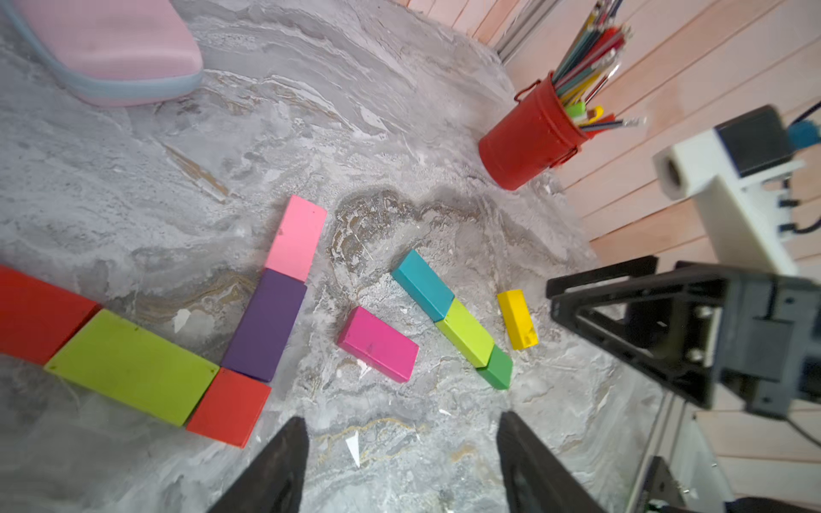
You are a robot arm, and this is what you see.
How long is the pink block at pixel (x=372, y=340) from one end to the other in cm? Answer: 6.2
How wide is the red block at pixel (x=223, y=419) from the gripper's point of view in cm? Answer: 2.9
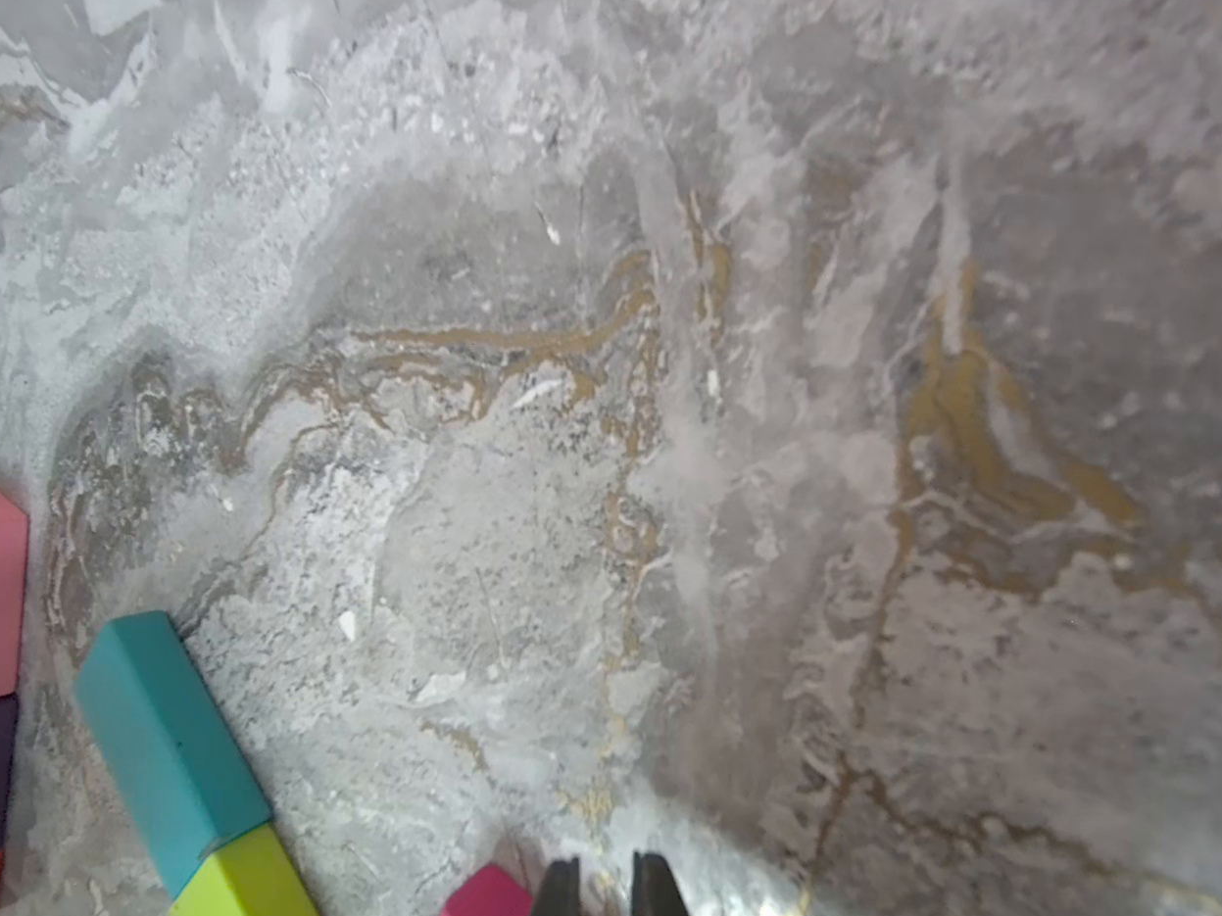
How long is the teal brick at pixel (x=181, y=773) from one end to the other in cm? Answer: 5.9
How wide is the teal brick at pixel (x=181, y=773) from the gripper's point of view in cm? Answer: 3.1
